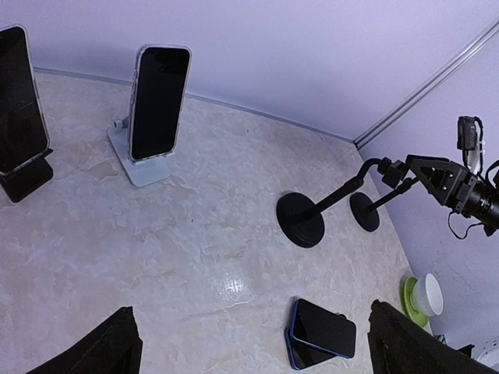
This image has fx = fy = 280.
the black phone at pixel [323, 330] lateral offset from the fingertips: Right by 12 cm
up/down move to align with the black phone at pixel [323, 330] (tool frame): Down by 29 cm
the black phone at pixel [323, 330] camera depth: 39 cm
fingertip distance (the pale phone stand at pixel [143, 173]): 33 cm
the black stand at pixel [19, 183] ahead of fingertips along the gripper's axis: 17 cm
lateral move to align with the black stand at pixel [19, 183]: Left by 28 cm
